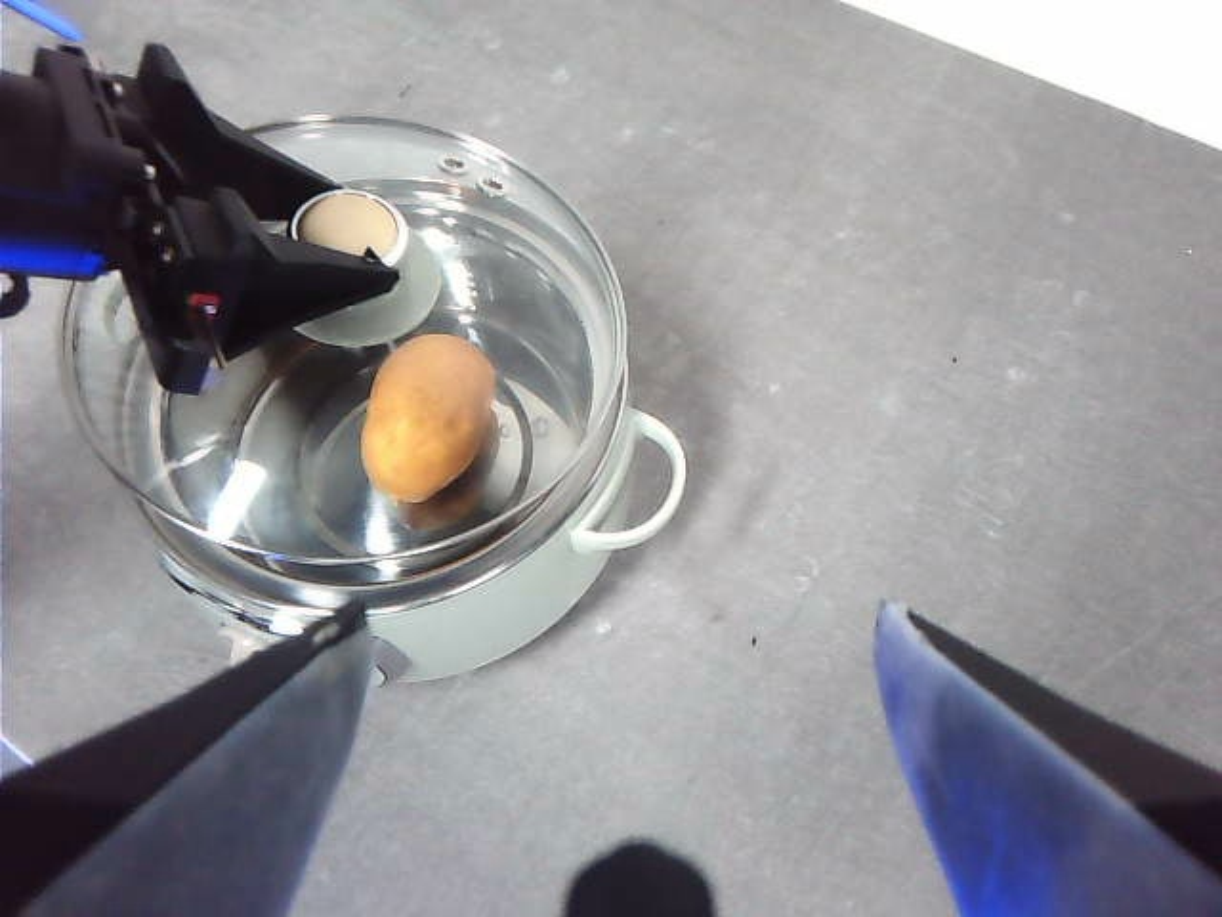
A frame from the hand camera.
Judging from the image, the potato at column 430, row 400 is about 8.9cm long.
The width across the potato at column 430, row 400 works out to 5.8cm.
